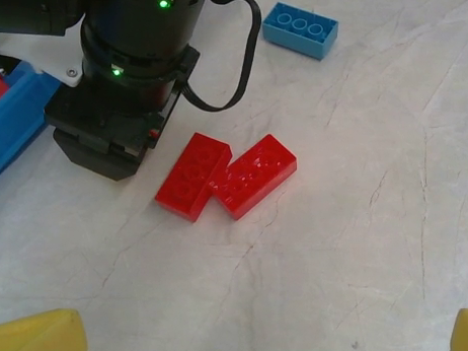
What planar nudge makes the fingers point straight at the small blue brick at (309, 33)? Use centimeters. Approximately 4.0 cm right and 3.4 cm up.
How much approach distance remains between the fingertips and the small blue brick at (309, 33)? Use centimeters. Roughly 31.1 cm ahead of the tips.
